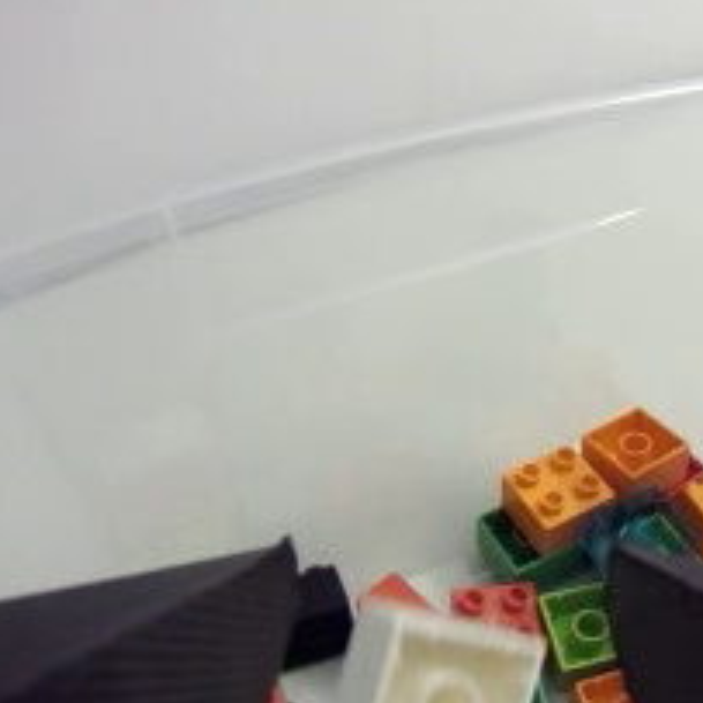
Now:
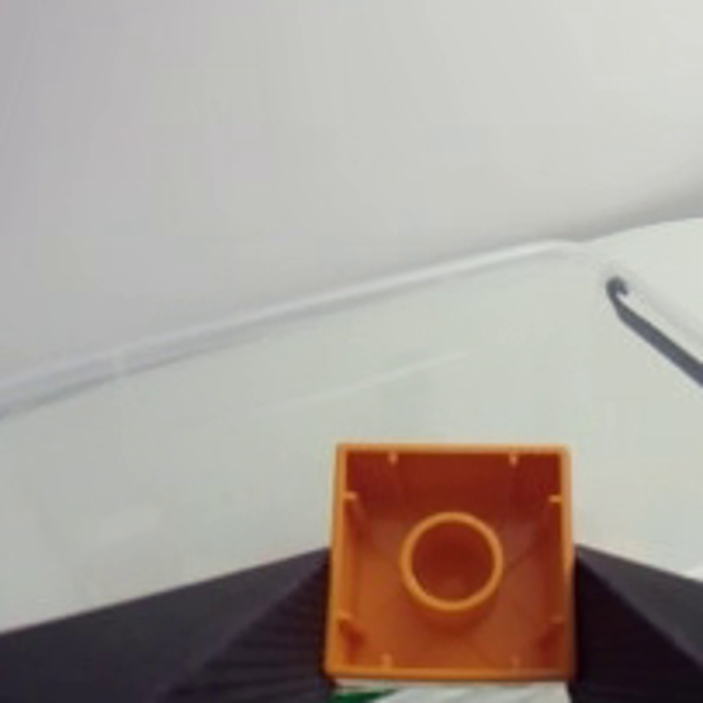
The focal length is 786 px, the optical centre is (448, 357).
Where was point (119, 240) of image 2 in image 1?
[140, 84]
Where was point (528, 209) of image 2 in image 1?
[609, 63]
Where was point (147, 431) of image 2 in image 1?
[207, 316]
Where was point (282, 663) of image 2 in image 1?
on the gripper
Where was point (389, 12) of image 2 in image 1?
out of view
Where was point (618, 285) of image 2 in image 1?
out of view
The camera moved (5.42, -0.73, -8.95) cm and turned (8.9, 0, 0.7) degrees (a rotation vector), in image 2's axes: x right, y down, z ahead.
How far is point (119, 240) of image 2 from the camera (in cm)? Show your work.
Match in image 1: (140, 84)
Lens distortion: too large to triangulate
Estimated depth ≈ 52.8 cm
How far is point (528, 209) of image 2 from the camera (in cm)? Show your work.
Match in image 1: (609, 63)
Lens distortion: too large to triangulate
Estimated depth ≈ 72.2 cm
